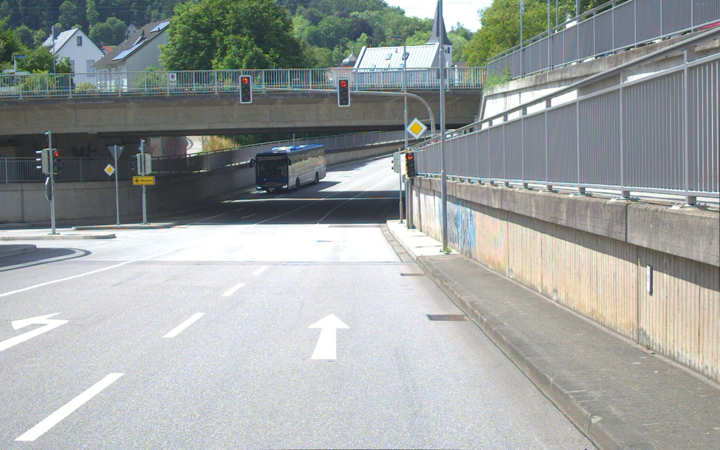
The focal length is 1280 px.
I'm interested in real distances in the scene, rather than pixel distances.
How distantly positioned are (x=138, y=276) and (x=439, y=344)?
12022mm

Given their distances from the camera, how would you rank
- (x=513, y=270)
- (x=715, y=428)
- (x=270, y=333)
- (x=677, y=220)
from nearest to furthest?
(x=715, y=428), (x=677, y=220), (x=270, y=333), (x=513, y=270)

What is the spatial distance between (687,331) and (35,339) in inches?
276

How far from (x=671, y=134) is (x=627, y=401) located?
3066 mm

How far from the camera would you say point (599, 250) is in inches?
547

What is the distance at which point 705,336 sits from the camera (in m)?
9.56

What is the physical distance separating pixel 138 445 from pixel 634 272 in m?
5.87

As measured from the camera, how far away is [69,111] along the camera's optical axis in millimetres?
65968

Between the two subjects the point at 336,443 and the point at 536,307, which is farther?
the point at 536,307

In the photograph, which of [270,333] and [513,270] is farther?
[513,270]

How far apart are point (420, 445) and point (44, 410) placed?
9.44ft

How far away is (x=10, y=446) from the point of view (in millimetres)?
7796

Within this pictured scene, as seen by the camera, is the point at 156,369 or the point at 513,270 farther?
the point at 513,270

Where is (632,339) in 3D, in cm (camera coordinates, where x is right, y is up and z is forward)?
(262, -113, 1221)

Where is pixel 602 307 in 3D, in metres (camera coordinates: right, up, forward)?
(2.65, -0.94, 13.93)

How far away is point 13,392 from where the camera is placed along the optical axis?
9.82m

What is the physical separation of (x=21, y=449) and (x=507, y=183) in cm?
1769

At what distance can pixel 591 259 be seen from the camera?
14.6 meters

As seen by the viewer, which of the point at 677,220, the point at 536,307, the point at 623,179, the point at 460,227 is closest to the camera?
the point at 677,220

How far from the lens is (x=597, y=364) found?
1056cm

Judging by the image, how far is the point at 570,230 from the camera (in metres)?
16.1

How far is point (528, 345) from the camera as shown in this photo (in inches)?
476

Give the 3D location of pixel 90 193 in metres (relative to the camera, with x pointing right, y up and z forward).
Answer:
(-14.11, 1.42, 67.74)
